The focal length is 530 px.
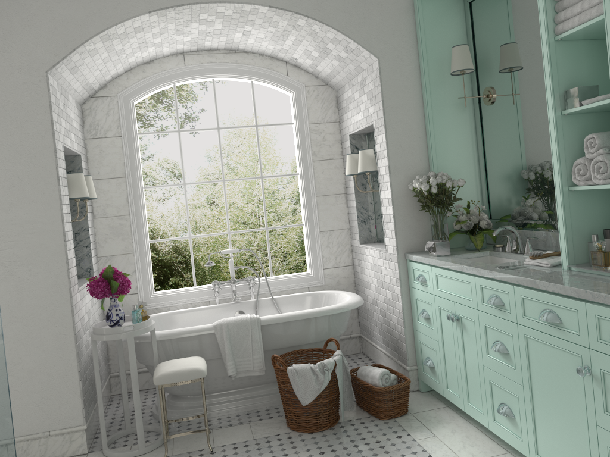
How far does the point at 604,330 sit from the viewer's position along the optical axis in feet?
7.56

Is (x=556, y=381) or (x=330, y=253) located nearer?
(x=556, y=381)

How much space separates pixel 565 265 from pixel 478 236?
1.11 meters

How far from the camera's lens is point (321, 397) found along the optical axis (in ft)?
12.3

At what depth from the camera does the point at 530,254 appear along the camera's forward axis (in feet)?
10.5

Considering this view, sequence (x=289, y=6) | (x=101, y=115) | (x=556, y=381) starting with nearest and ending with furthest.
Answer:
1. (x=556, y=381)
2. (x=289, y=6)
3. (x=101, y=115)

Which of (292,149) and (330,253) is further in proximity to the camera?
(292,149)

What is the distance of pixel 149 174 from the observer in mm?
9956

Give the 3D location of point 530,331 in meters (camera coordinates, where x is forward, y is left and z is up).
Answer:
(2.81, -1.20, -0.67)

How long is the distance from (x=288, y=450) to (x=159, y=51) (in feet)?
11.7

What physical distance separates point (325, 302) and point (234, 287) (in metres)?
0.88

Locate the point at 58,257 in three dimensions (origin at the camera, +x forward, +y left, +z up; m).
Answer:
(3.75, 1.75, -0.37)

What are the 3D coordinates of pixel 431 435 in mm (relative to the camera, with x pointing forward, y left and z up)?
(3554, -852, -1543)

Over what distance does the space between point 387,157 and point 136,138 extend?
2.40 meters

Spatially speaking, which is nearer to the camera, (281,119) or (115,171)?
(115,171)

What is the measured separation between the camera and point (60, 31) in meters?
3.77

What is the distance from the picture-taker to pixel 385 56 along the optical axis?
431 centimetres

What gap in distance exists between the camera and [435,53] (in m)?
4.34

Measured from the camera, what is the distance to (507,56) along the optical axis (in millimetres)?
3925

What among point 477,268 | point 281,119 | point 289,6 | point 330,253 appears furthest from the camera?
point 281,119

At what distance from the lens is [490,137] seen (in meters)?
4.24

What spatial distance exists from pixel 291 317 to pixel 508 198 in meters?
1.94

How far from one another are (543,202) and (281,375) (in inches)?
87.7
